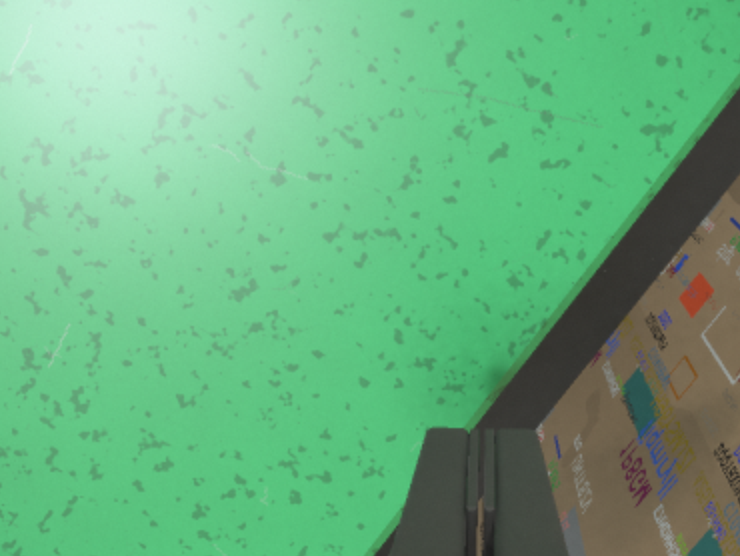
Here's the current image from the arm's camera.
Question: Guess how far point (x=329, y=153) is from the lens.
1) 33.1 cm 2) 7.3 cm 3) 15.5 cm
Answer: 3)

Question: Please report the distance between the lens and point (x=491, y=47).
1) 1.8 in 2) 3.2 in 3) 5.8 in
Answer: 3)

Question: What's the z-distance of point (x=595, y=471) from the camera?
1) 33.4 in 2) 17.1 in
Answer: 1)

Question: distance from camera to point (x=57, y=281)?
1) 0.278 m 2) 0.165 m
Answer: 2)

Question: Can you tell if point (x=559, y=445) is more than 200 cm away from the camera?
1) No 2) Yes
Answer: 1)

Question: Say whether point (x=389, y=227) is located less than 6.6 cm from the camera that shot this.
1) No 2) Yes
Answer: 1)

